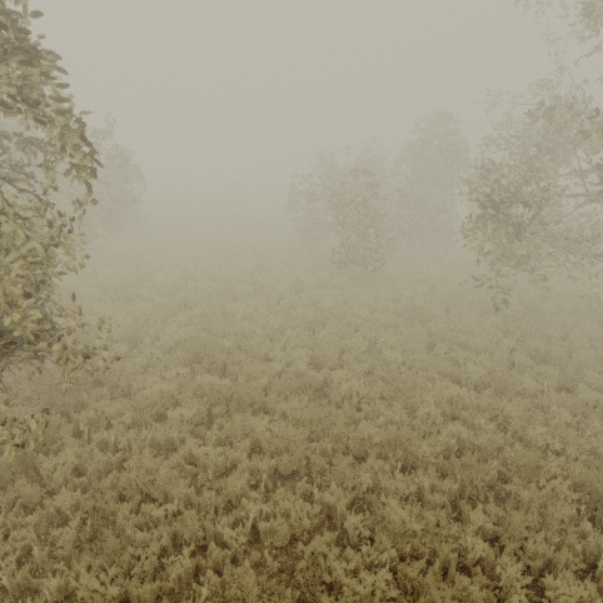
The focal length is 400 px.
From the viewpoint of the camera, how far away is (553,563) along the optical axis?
5.65m

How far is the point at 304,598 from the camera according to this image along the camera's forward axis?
4998 millimetres

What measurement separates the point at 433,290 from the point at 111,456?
13.9 m

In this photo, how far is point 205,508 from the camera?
19.6ft

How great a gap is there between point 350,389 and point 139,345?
5.76 meters

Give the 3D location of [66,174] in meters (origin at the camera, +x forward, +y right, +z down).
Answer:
(5.00, -3.12, -1.69)

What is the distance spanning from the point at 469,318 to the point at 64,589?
40.4 feet

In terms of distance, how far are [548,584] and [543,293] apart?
13422 mm

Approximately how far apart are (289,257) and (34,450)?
14.0 meters

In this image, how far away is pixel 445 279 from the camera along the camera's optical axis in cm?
1713

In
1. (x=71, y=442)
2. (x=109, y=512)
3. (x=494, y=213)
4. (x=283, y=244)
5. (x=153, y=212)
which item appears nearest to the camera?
(x=109, y=512)

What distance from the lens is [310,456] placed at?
22.0ft

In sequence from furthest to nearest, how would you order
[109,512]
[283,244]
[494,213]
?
[283,244], [494,213], [109,512]

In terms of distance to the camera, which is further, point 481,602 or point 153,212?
point 153,212

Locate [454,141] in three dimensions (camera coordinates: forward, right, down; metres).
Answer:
(20.81, 7.75, -8.25)

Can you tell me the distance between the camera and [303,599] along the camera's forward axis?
16.4 feet

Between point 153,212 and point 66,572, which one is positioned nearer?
point 66,572

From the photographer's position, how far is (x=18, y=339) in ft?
18.4

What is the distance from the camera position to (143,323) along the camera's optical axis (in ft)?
35.9

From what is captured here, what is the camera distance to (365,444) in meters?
7.08

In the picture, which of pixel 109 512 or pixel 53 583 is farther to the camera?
pixel 109 512

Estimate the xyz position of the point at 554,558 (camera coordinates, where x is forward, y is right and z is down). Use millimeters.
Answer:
(5614, 3239, 3298)

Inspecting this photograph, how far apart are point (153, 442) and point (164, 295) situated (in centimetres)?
765
